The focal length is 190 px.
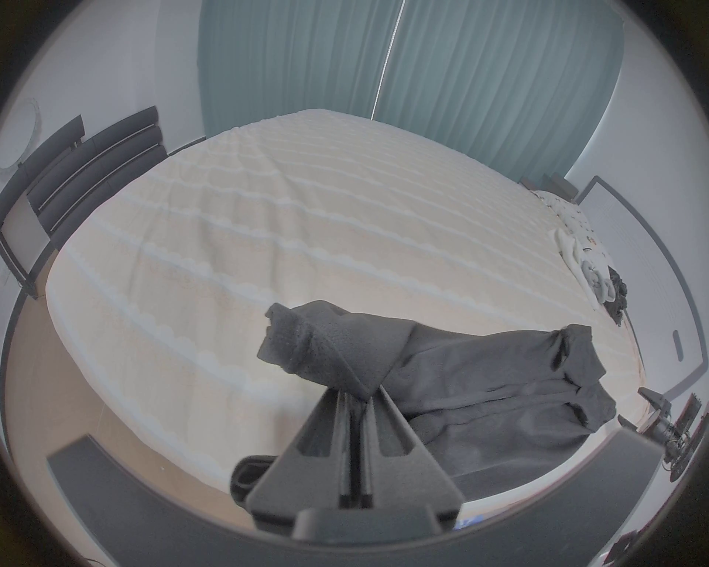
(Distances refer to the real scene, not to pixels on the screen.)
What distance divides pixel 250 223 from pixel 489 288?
352 millimetres

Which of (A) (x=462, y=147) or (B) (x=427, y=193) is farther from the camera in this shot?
(A) (x=462, y=147)

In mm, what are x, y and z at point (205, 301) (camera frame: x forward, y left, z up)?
(156, 143, -17)

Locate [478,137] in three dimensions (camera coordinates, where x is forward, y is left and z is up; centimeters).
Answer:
(105.0, -92.7, 109.4)

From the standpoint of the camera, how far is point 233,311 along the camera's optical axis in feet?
0.522

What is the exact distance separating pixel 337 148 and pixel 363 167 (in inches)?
5.15

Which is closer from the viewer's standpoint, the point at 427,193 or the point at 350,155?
the point at 427,193

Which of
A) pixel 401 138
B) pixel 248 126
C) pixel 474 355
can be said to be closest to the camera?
pixel 474 355

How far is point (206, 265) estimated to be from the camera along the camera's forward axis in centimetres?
17.7

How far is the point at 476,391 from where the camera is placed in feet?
0.493

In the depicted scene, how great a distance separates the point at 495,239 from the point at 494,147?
4.643ft

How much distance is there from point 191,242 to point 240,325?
136 mm

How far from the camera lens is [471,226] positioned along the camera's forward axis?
35.0cm

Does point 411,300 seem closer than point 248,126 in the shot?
Yes

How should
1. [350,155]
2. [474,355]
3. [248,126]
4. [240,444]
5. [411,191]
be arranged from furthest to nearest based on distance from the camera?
[248,126] → [350,155] → [411,191] → [474,355] → [240,444]

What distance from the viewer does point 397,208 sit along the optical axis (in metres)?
0.316

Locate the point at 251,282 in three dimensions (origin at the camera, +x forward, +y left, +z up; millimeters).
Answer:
(180, 103, 1)

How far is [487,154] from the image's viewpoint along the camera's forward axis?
3.672ft

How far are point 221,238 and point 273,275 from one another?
0.300 ft

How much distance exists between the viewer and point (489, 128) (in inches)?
38.20

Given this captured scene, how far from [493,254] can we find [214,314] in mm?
431

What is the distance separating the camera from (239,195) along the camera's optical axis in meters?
0.257

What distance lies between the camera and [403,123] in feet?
3.707
